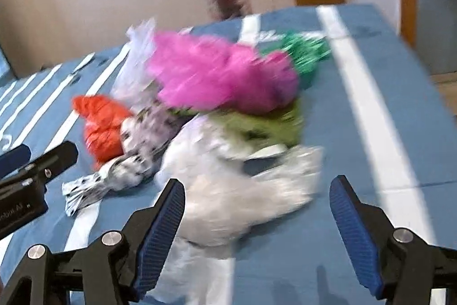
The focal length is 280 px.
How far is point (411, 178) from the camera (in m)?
0.18
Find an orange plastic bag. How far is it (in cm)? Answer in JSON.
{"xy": [104, 116], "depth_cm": 25.3}
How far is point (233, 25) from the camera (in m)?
0.47
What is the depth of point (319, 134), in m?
0.24
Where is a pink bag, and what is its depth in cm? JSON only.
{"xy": [202, 73], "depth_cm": 22.1}
